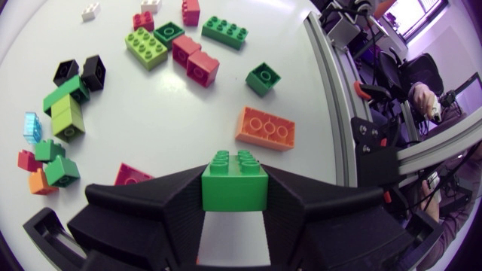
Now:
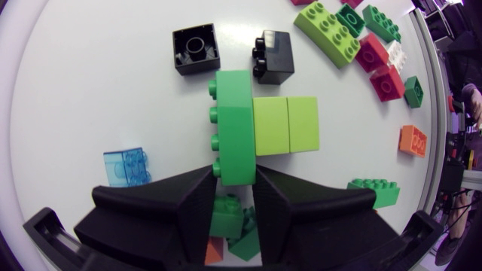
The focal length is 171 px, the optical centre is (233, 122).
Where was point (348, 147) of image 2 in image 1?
[146, 128]
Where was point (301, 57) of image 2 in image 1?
[122, 70]
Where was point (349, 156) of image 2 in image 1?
[147, 137]
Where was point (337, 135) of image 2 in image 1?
[134, 118]
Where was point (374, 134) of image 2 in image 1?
[185, 119]
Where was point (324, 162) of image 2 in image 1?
[121, 139]
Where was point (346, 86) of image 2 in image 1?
[152, 82]
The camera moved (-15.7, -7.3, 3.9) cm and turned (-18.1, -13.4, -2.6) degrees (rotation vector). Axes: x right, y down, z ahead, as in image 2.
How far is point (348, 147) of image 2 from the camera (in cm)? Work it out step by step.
In image 1: (146, 128)
Lens distortion: too large to triangulate
Estimated depth ≈ 13.3 cm
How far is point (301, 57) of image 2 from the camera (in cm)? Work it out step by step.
In image 1: (122, 70)
Lens distortion: too large to triangulate
Estimated depth ≈ 13.5 cm
